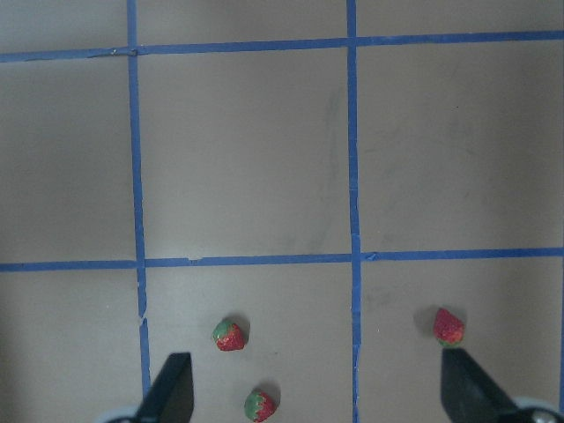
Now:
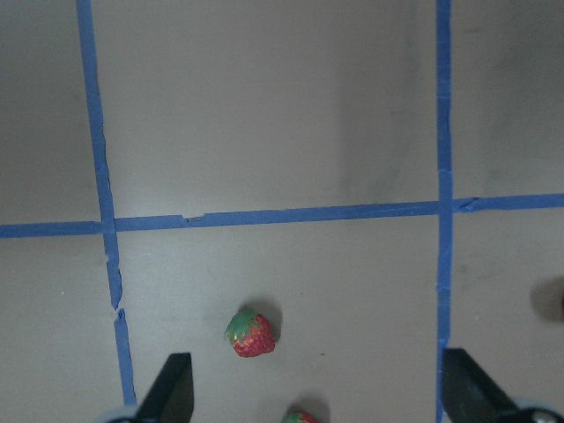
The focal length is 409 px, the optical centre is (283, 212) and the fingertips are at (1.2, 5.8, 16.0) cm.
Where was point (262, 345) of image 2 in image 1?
[235, 343]
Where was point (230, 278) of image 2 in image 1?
[217, 300]
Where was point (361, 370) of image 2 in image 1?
[302, 365]
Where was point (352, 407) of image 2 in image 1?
[296, 391]
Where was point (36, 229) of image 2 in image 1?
[95, 264]
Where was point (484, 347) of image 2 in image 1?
[384, 352]
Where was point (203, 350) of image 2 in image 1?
[197, 347]
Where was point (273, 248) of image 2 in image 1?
[245, 280]
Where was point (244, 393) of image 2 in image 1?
[223, 378]
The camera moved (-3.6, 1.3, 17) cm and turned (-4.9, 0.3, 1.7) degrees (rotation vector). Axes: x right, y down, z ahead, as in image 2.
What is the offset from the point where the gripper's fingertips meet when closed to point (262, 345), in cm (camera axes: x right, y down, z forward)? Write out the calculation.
Match in image 1: (235, 343)
Lens distortion: small
With the camera's turn undone = (235, 343) rotated by (4.9, -0.3, -1.7) degrees = (237, 307)
Disparity in y = 307 - 345 = -38 px
Pixels from centre = 307 - 212 = 95 px
Depth = (focal length × move down - pixels from centre × move ahead) / disparity = (409 × 1.3 - 95 × 17) / (-38) = (531.7 - 1615) / (-38) = -1083.3 / (-38) = 28.5 cm
Right of the camera = (x - centre x) × depth / focal length = (262 - 283) × 28.5 / 409 = -1.5 cm
Down from the camera = (y - centre y) × depth / focal length = (345 - 212) × 28.5 / 409 = 9.3 cm
Offset = (right, down, depth) - fingertips = (-1.5, 9.3, 28.5) - (1.2, 5.8, 16.0) = (-2.7, 3.5, 12.5) cm
Between the fingers? no
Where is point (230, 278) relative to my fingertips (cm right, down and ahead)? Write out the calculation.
Match in image 1: (217, 300)
Lens distortion: small
With the camera's turn undone = (217, 300) rotated by (4.9, -0.3, -1.7) degrees = (218, 266)
Disparity in x = 218 - 230 = -12 px
Pixels from centre = 218 - 283 = -65 px
Depth = (focal length × move right - pixels from centre × move ahead) / disparity = (409 × (-3.6) - (-65) × 17) / (-12) = (-1472.4 - (-1105)) / (-12) = -367.4 / (-12) = 30.6 cm
Right of the camera = (x - centre x) × depth / focal length = (230 - 283) × 30.6 / 409 = -4.0 cm
Down from the camera = (y - centre y) × depth / focal length = (278 - 212) × 30.6 / 409 = 4.9 cm
Offset = (right, down, depth) - fingertips = (-4.0, 4.9, 30.6) - (1.2, 5.8, 16.0) = (-5.2, -0.9, 14.6) cm
Between the fingers? no
